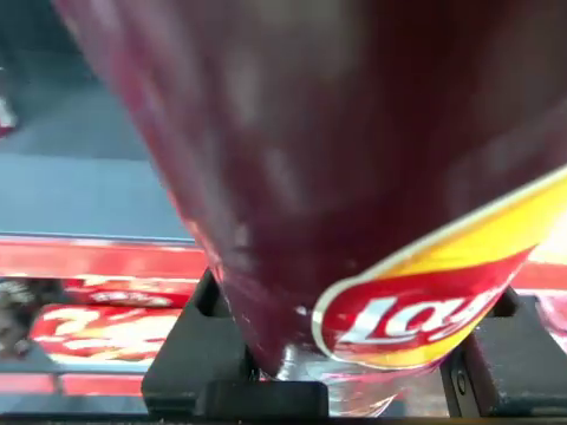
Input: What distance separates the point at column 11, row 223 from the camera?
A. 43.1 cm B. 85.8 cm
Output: A.
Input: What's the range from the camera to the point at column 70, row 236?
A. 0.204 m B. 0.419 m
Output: B.
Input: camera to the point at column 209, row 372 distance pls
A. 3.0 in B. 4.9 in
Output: A.
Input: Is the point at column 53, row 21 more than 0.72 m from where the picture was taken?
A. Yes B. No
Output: B.
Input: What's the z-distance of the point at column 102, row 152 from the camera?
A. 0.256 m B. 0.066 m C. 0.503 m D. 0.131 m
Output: C.
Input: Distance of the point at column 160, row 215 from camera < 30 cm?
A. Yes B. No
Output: B.
